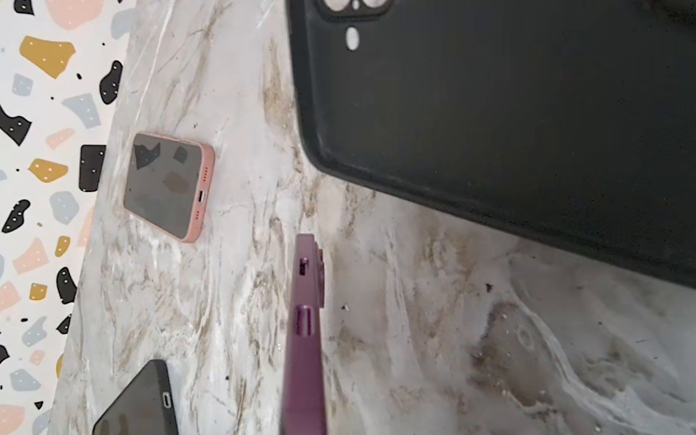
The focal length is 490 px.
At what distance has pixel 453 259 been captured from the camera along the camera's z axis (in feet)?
0.70

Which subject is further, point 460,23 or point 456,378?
point 456,378

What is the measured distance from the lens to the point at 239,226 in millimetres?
333

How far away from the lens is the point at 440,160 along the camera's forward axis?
13.9 centimetres

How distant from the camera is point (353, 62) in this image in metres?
0.16

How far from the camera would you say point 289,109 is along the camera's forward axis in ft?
1.01

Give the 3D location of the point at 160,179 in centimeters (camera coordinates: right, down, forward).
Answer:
(-16.3, -2.9, 40.9)

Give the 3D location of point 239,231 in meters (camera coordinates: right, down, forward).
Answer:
(-0.076, 0.010, 0.332)

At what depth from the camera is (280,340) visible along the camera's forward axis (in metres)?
0.28

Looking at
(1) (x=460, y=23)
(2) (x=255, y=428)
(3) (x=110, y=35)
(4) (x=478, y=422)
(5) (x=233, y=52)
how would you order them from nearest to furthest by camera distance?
(1) (x=460, y=23)
(4) (x=478, y=422)
(2) (x=255, y=428)
(5) (x=233, y=52)
(3) (x=110, y=35)

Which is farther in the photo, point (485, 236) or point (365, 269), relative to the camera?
point (365, 269)

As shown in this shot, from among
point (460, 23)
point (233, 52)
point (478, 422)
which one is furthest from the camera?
point (233, 52)

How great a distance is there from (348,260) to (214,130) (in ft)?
0.59

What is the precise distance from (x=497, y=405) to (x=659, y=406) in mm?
52

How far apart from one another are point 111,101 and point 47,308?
0.26 meters

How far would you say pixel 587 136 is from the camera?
11.2 centimetres

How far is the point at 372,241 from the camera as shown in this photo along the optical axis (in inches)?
9.66

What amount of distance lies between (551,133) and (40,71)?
58.2 cm

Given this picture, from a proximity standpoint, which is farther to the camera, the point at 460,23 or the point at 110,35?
the point at 110,35

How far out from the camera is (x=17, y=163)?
530 mm

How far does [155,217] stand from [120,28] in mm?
285

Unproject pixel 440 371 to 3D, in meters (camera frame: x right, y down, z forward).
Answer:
(0.038, 0.061, 0.210)
